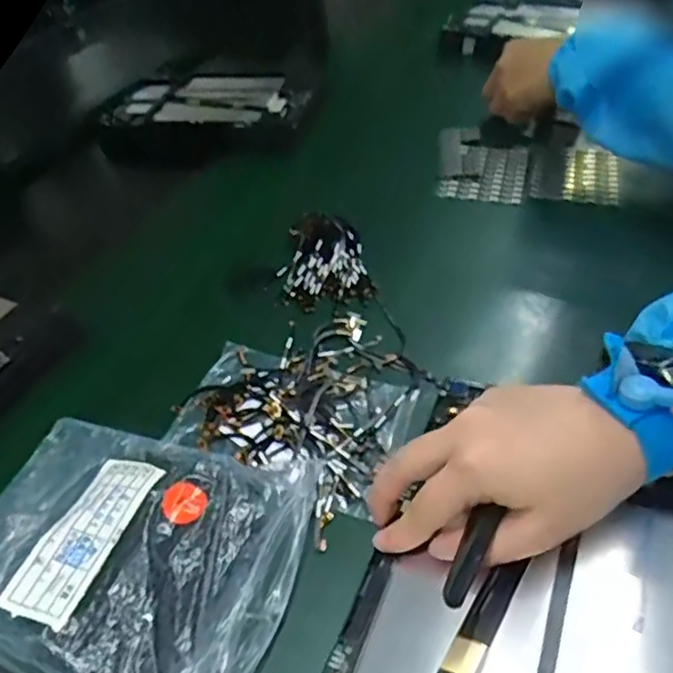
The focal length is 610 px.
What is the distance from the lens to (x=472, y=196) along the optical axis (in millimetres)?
581

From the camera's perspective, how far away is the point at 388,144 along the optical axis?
1.954 feet

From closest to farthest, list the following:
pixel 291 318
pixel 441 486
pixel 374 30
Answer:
1. pixel 441 486
2. pixel 291 318
3. pixel 374 30

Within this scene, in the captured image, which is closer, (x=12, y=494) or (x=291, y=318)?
(x=12, y=494)

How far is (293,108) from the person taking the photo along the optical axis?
696mm

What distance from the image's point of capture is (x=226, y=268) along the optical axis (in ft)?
1.651

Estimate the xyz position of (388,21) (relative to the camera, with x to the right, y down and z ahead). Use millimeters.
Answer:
(112, -687, 1328)

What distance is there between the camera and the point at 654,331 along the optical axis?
30.2 centimetres

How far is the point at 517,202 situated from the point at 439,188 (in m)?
0.074

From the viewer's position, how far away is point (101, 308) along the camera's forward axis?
0.487 metres

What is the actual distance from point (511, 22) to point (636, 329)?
0.662 m

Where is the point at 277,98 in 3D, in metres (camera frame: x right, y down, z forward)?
(-0.069, -0.281, 0.718)

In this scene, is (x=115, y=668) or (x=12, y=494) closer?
(x=115, y=668)

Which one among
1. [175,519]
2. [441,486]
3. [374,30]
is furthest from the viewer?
[374,30]

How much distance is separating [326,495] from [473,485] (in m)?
0.118

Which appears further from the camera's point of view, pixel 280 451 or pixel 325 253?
pixel 325 253

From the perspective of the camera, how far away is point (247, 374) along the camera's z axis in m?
0.424

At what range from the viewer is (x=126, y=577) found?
31.2 centimetres

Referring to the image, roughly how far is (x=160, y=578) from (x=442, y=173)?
0.443 m

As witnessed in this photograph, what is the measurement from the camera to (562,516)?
0.262 m

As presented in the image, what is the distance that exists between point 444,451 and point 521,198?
0.359 metres

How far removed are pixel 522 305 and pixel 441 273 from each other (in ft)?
0.259

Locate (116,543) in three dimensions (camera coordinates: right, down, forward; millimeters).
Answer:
(-116, 109, 320)
